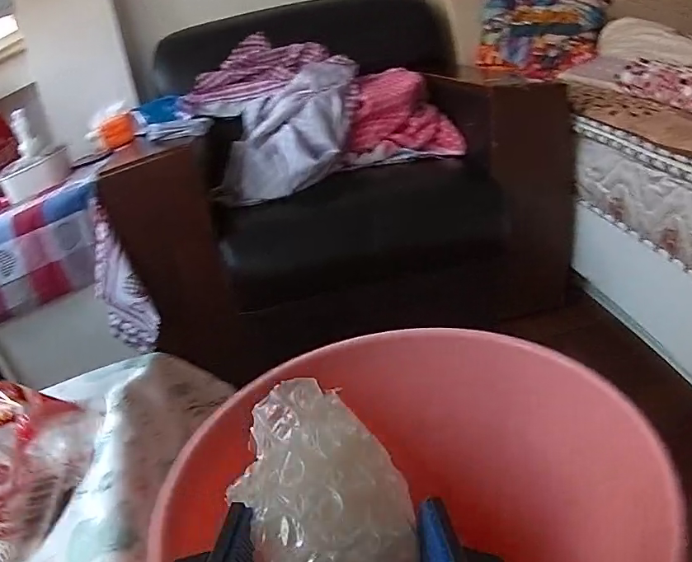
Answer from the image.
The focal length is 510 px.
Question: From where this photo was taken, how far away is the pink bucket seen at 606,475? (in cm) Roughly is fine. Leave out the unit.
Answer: 21

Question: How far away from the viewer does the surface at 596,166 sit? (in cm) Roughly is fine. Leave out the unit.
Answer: 93

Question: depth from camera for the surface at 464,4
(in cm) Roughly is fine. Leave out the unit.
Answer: 133

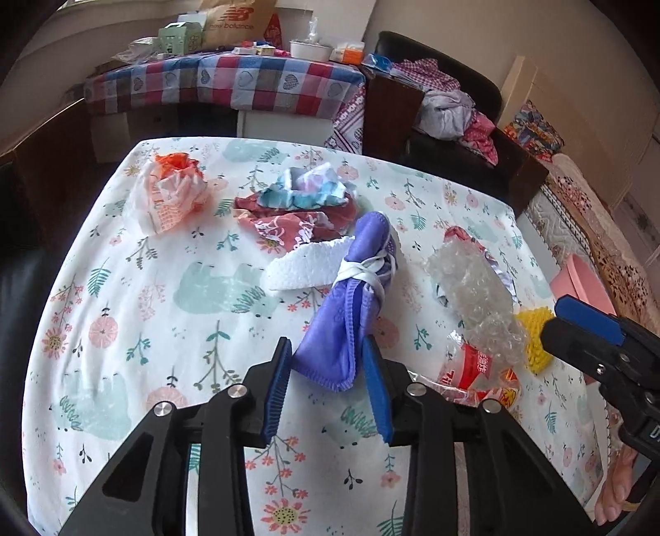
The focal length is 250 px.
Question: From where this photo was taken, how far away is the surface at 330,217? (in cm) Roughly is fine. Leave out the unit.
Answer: 18

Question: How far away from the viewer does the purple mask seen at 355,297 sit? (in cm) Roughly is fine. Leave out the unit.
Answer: 12

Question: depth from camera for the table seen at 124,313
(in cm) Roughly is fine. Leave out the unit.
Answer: 11

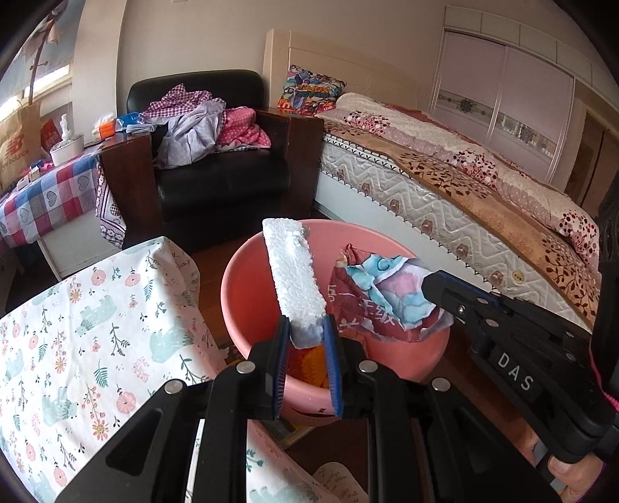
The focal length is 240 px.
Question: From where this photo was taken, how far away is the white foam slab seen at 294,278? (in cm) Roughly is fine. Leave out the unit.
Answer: 15

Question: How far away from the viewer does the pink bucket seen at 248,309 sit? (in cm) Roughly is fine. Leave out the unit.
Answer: 24

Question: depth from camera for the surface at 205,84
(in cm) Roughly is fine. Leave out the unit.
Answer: 92

